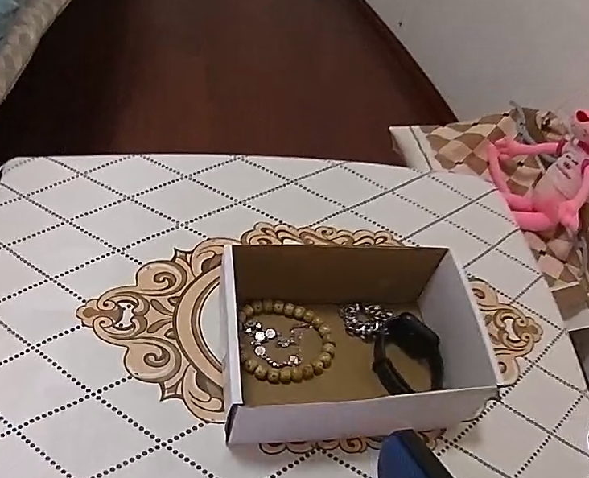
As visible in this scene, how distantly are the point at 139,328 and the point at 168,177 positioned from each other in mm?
180

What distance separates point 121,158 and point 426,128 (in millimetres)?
749

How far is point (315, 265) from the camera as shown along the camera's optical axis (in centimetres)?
36.9

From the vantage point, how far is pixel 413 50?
5.533ft

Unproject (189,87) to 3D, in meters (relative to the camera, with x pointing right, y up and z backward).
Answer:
(-0.310, 0.480, -1.477)

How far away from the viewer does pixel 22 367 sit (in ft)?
1.038

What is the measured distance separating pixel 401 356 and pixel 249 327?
12.5cm

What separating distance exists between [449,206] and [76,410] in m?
0.425

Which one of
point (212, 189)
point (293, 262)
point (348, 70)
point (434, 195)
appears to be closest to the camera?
point (293, 262)

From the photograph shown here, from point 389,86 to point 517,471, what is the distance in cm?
155.0

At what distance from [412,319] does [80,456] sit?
0.261 meters

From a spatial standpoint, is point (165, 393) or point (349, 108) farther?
point (349, 108)

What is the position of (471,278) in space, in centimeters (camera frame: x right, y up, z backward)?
(17.6, -3.4, -46.4)

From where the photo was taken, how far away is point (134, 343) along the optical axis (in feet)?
1.151

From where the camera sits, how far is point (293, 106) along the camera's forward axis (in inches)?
58.51

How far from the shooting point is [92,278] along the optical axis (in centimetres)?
38.4

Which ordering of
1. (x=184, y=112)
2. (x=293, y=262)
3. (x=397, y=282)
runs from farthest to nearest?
(x=184, y=112) → (x=397, y=282) → (x=293, y=262)

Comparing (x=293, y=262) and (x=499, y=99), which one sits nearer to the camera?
(x=293, y=262)

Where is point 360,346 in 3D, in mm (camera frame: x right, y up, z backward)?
(55, -83, -385)

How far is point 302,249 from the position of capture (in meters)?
0.356

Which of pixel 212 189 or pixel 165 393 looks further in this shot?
pixel 212 189

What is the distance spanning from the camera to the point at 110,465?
28.4 centimetres

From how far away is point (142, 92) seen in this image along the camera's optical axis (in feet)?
4.662
